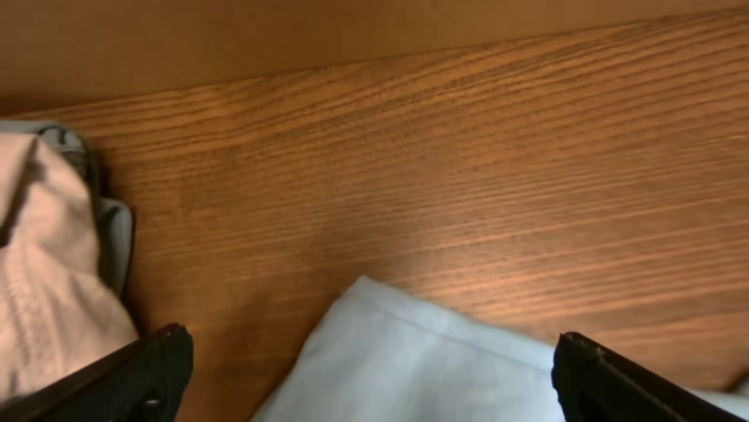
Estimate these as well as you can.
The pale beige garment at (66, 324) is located 5 in from the end effector's fingertips.
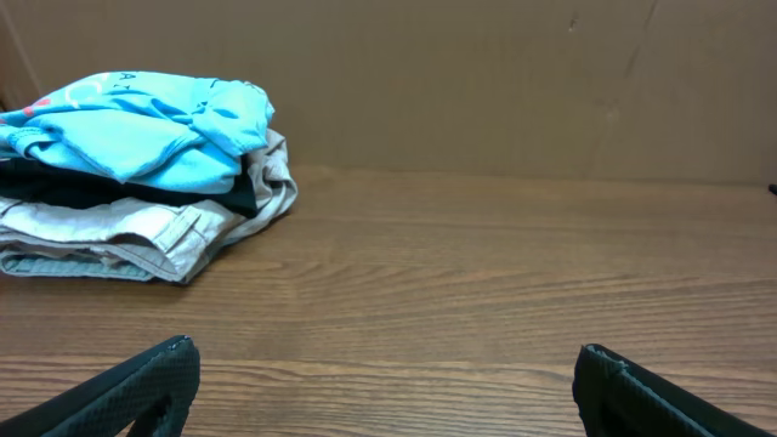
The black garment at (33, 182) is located 15 in from the end effector's fingertips.
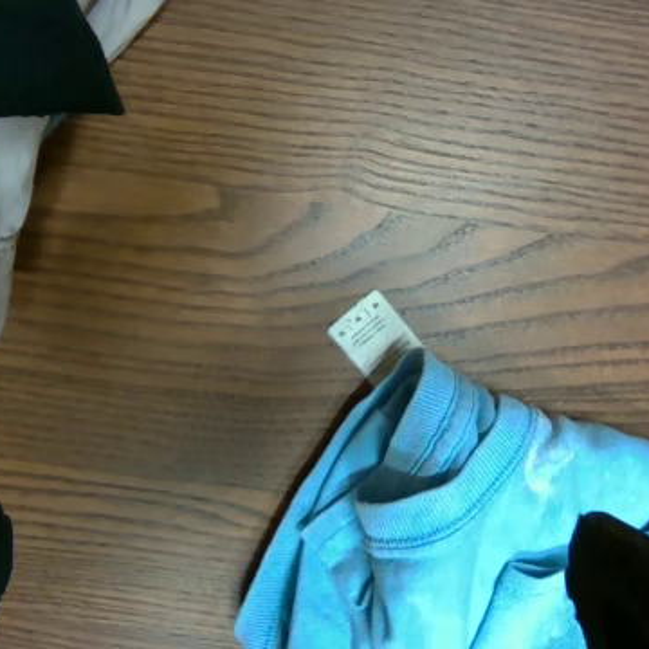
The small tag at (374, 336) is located 6 in from the end effector's fingertips.
